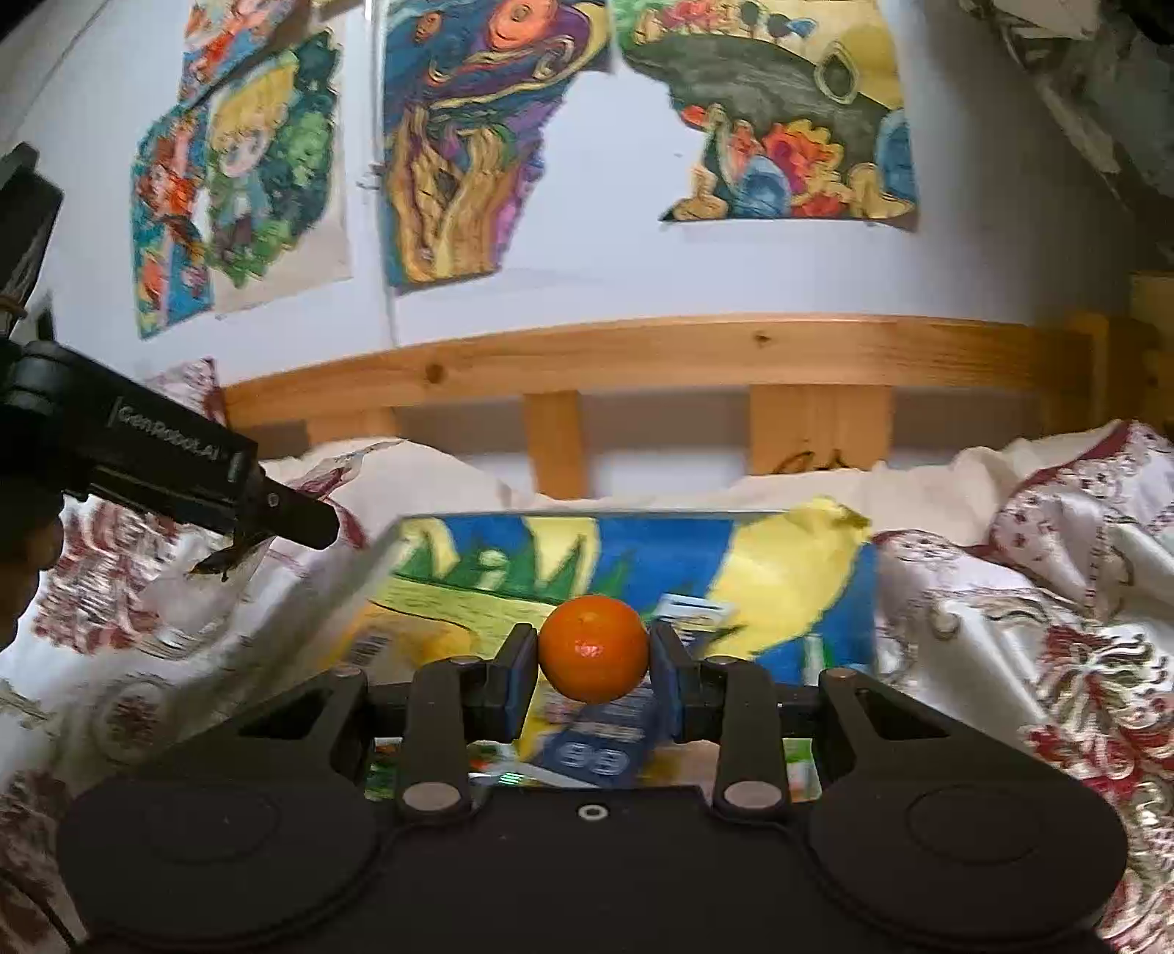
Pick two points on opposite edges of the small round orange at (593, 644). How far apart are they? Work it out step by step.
Actual span: about 2.8 cm
Opposite edges: (593, 594), (593, 702)
Apparent span = 702 - 594 = 108 px
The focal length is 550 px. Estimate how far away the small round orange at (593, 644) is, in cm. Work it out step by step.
Distance from the camera = focal length * actual span / apparent span = 550 * 2.8 / 108 = 14.3 cm
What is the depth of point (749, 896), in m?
0.041
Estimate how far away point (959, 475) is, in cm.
31.9
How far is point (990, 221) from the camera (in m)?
0.353
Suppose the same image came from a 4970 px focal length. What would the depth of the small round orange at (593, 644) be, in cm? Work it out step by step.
Distance from the camera = focal length * actual span / apparent span = 4970 * 2.8 / 108 = 128.9 cm
